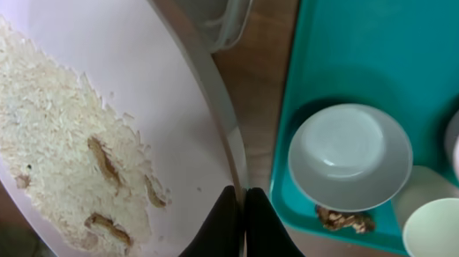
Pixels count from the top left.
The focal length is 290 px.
Input: After spinning the image half a turn, is the teal tray near (408, 0) on the left-hand side?
A) no
B) yes
Output: B) yes
Input: If you covered the left half of this photo with your hand, would most of the teal tray near (408, 0) still be visible?
A) no
B) yes
Output: B) yes
